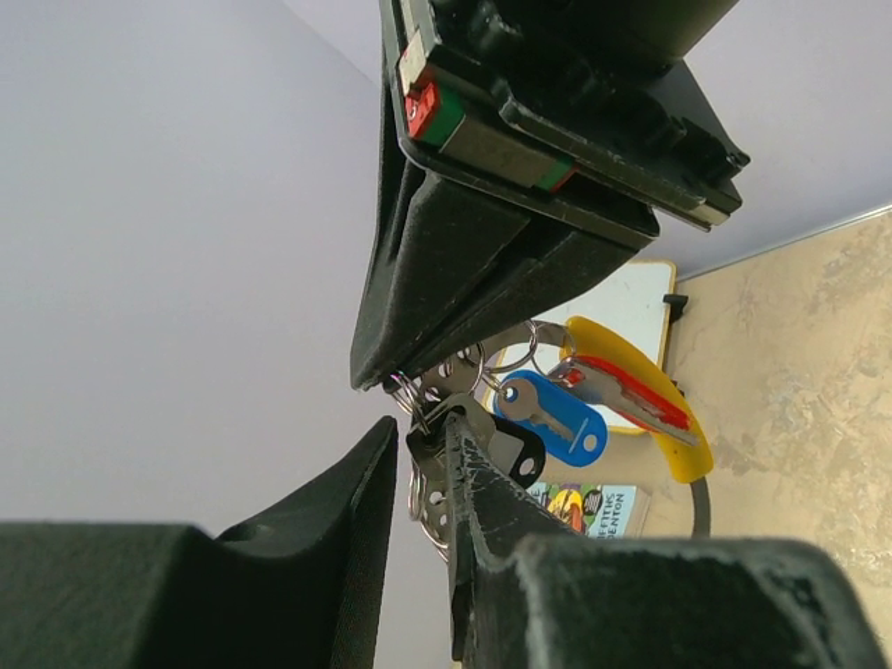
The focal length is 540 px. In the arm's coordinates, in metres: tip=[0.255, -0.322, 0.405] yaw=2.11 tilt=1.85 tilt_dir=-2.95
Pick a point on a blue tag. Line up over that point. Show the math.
Blue tag: pixel (583, 421)
Spot straight below the gripper: (423, 430)
Error right in the picture ≈ 0.026 m
Error up in the picture ≈ 0.017 m
Picture right, in the arm's axes = (cos(yaw), sin(yaw)) = (cos(2.11), sin(2.11)) = (-0.513, 0.858)
Picture up, in the arm's axes = (-sin(yaw), cos(yaw)) = (-0.858, -0.513)
Move = error right · picture right + error up · picture up = 0.026 · (-0.513, 0.858) + 0.017 · (-0.858, -0.513) = (-0.028, 0.014) m
Target = tip + move = (0.255, -0.322) + (-0.028, 0.014) = (0.227, -0.308) m
Length of the move = √((-0.028)² + 0.014²) = 0.031 m
Lined up before the move (within 0.02 m)? 0.031 ≥ 0.02, so no
